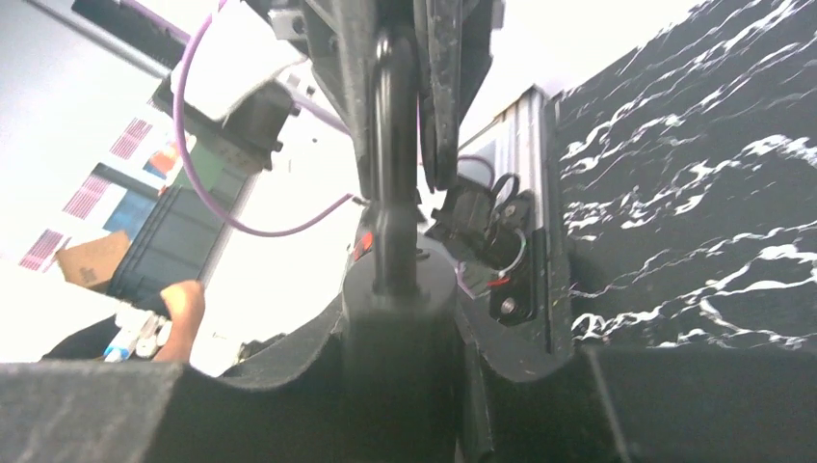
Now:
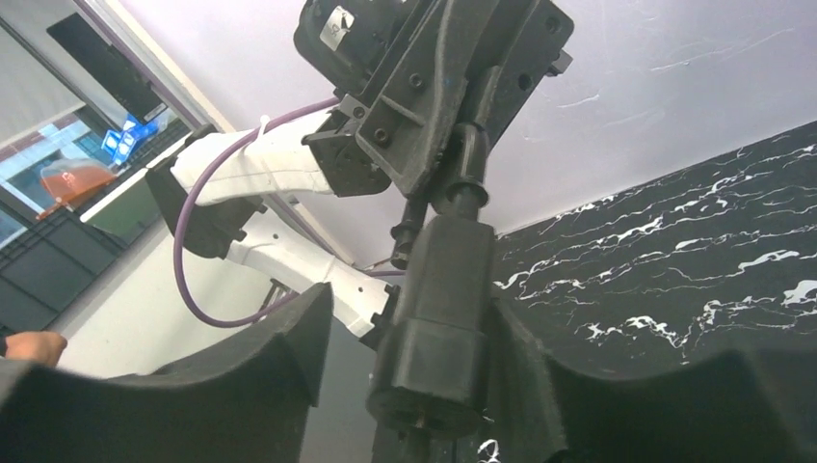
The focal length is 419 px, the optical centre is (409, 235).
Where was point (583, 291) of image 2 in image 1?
[681, 127]
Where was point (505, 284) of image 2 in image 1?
[583, 143]
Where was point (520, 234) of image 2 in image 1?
[596, 81]
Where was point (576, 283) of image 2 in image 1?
[672, 118]
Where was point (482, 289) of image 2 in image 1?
on the gripper
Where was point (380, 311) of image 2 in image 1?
[439, 203]
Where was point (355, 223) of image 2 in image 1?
hidden
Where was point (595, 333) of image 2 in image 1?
[701, 173]
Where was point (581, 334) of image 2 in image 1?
[682, 180]
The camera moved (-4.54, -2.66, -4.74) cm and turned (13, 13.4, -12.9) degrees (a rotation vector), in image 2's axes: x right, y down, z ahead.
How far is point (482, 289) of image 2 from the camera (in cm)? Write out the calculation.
Same point in image 1: it moves with the camera, so can't triangulate
Depth by eye ~ 9.9 cm
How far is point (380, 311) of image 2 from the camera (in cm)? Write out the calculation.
Same point in image 1: (439, 203)
Lens distortion: small
Corrected for the turn = (439, 203) rotated by (-13, -13.4, 12.9) degrees = (336, 295)
Parallax in x = 336 - 380 = -44 px
Pixels from centre = 336 - 409 = -73 px
Depth = (focal length * move right - pixels from centre * move ahead) / parallax = (419 * (-4.54) - (-73) * (-4.74)) / (-44) = (-1902.26 - 346.02) / (-44) = -2248.28 / (-44) = 51.1 cm
